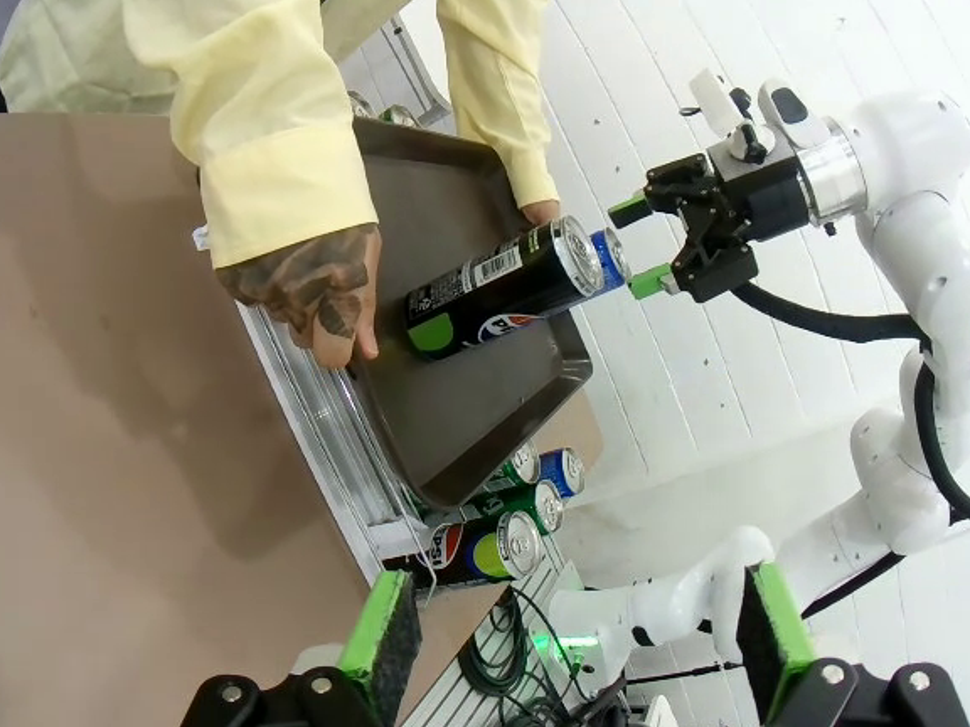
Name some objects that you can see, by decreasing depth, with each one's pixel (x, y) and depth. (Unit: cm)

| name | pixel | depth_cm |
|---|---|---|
| blue soda can | [561, 466] | 59.3 |
| green soda can | [541, 502] | 53.3 |
| green soda can | [522, 466] | 52.3 |
| black soda can | [509, 546] | 46.2 |
| black soda can | [554, 266] | 41.1 |

